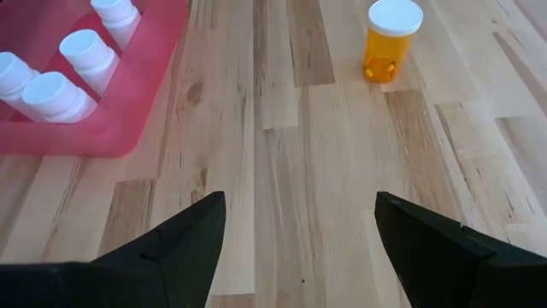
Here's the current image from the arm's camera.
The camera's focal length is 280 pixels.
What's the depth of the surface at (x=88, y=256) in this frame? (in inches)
9.0

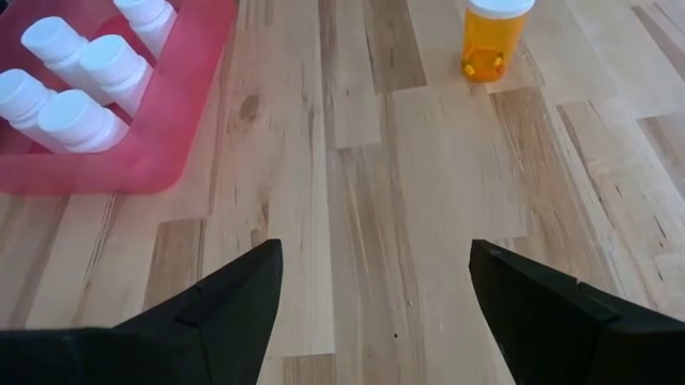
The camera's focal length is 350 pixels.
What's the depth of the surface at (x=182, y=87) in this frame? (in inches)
11.1

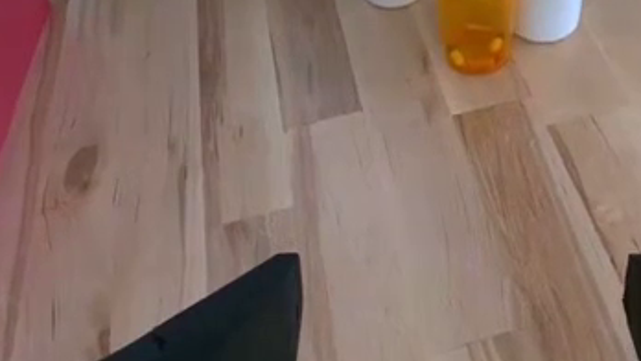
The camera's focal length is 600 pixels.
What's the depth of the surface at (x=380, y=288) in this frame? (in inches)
10.3

